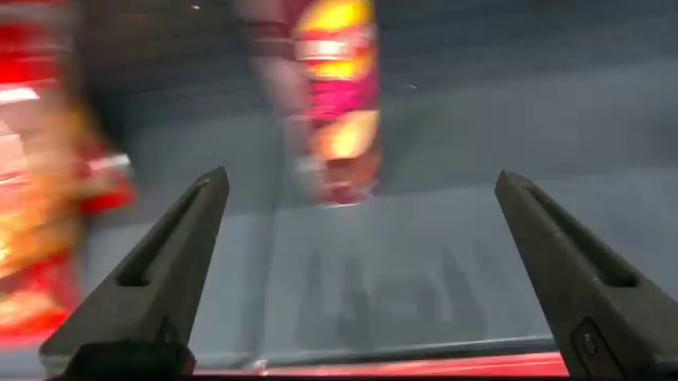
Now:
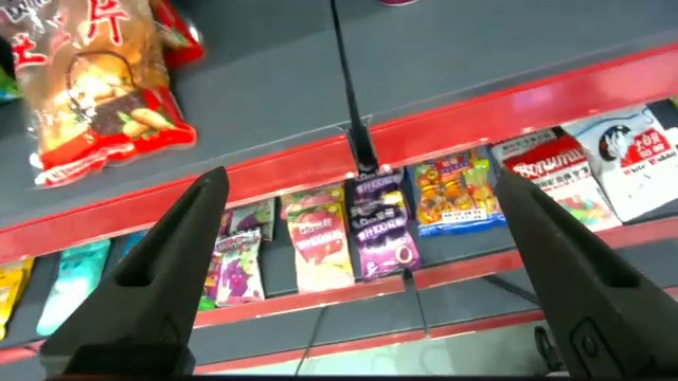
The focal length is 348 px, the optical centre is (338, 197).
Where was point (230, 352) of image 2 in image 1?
out of view
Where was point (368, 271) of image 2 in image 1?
out of view
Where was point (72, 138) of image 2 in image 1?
out of view
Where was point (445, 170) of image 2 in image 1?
hidden
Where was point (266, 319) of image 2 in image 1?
out of view
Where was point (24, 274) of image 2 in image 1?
out of view
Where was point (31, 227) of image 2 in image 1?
out of view
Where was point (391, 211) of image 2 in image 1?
hidden
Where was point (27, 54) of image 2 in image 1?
out of view
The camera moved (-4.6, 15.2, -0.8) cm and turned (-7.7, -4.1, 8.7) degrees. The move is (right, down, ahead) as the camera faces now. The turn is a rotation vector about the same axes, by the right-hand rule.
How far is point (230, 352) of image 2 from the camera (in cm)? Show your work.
Match in image 1: out of view, so can't triangulate
Estimated depth ≈ 103.3 cm
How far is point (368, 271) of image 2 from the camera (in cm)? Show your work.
Match in image 1: out of view, so can't triangulate
Estimated depth ≈ 62.8 cm
